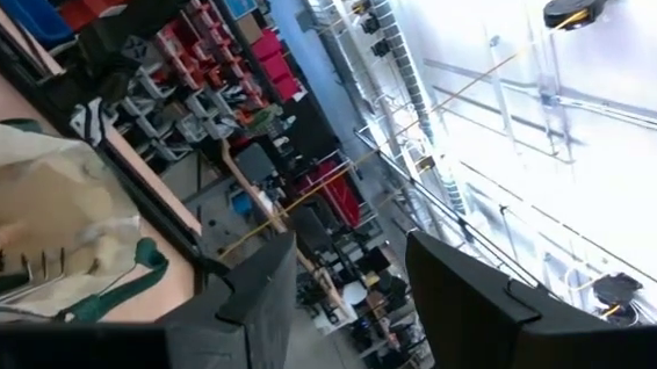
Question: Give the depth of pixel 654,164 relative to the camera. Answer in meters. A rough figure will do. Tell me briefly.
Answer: Estimated at 2.7 meters.

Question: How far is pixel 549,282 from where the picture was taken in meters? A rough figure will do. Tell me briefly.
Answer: It's 4.5 meters away.

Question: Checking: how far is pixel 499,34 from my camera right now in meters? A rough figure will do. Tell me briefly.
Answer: The camera is 3.2 meters from pixel 499,34.

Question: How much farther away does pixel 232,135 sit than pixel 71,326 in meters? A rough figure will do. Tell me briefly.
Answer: 2.3 meters farther.

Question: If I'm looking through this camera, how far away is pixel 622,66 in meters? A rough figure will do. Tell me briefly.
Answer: Its depth is about 2.5 meters.

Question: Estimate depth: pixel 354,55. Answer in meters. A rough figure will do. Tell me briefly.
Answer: 4.8 meters, roughly.

